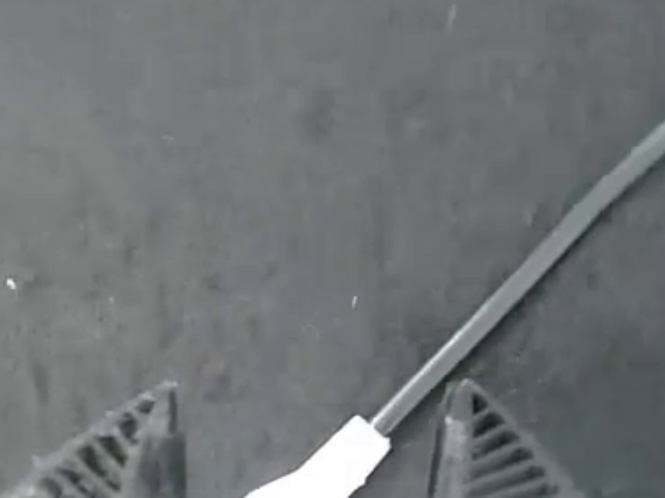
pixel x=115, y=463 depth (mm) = 106
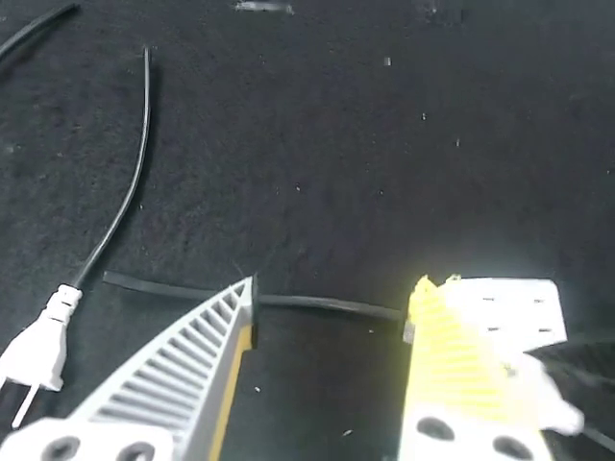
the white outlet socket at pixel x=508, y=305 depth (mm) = 178
